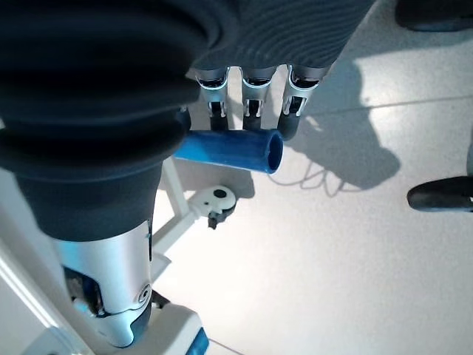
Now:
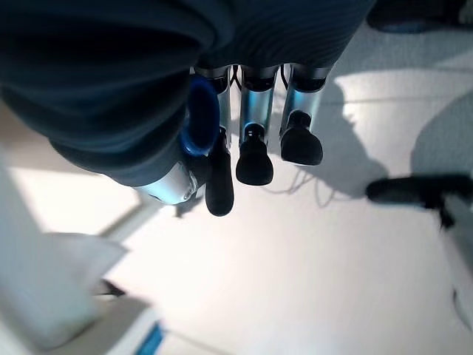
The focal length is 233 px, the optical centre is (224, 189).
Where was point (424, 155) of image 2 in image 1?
[466, 149]
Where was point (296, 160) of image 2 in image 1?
moved
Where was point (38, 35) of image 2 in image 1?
on the gripper
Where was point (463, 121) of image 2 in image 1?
out of view
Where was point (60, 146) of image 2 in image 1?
on the gripper
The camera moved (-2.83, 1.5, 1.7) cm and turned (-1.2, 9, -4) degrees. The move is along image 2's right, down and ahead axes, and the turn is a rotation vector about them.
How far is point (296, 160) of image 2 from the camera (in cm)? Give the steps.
Same point in image 1: it moved, so can't triangulate
Estimated depth ≈ 13.3 cm
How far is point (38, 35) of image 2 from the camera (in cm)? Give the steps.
Same point in image 1: it moves with the camera, so can't triangulate
Estimated depth ≈ 4.3 cm
